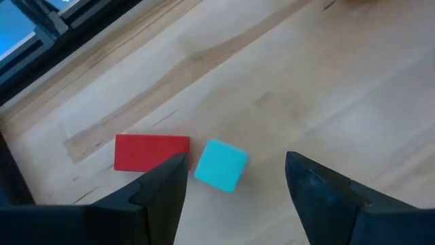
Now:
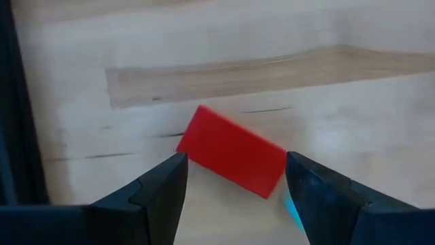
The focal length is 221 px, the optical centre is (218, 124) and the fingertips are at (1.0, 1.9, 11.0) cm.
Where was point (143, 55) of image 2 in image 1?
[81, 122]
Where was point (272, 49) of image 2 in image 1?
[152, 78]
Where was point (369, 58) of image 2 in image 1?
[211, 54]
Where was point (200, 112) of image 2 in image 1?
[118, 139]
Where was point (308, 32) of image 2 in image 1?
[168, 57]
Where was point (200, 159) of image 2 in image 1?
[134, 168]
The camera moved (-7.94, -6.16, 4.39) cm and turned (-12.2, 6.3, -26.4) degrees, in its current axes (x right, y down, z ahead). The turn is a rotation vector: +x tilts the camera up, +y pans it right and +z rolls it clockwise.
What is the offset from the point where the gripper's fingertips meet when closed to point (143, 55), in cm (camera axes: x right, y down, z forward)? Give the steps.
Match in image 1: (81, 122)
Lens distortion: small
With the camera's turn undone = (81, 122) rotated by (12.2, -6.3, 26.4) degrees = (65, -3)
Parallax in x = 65 - 143 = -78 px
Pixels from centre = 65 - 218 = -153 px
Depth = (focal length × move right - pixels from centre × move ahead) / parallax = (221 × (-7.94) - (-153) × 4.39) / (-78) = (-1754.74 - (-671.67)) / (-78) = -1083.07 / (-78) = 13.9 cm
Right of the camera = (x - centre x) × depth / focal length = (143 - 218) × 13.9 / 221 = -4.7 cm
Down from the camera = (y - centre y) × depth / focal length = (55 - 124) × 13.9 / 221 = -4.3 cm
Offset = (right, down, depth) - fingertips = (-4.7, -4.3, 13.9) - (1.0, 1.9, 11.0) = (-5.7, -6.2, 2.9) cm
Would closing now pinch that exact spot? no
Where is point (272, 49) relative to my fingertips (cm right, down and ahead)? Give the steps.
Match in image 1: (152, 78)
Lens distortion: small
With the camera's turn undone = (152, 78) rotated by (12.2, -6.3, 26.4) degrees = (161, -10)
Parallax in x = 161 - 272 = -111 px
Pixels from centre = 161 - 218 = -57 px
Depth = (focal length × move right - pixels from centre × move ahead) / parallax = (221 × (-7.94) - (-57) × 4.39) / (-111) = (-1754.74 - (-250.23)) / (-111) = -1504.51 / (-111) = 13.6 cm
Right of the camera = (x - centre x) × depth / focal length = (272 - 218) × 13.6 / 221 = 3.3 cm
Down from the camera = (y - centre y) × depth / focal length = (49 - 124) × 13.6 / 221 = -4.6 cm
Offset = (right, down, depth) - fingertips = (3.3, -4.6, 13.6) - (1.0, 1.9, 11.0) = (2.3, -6.5, 2.6) cm
Would closing now pinch that exact spot? no
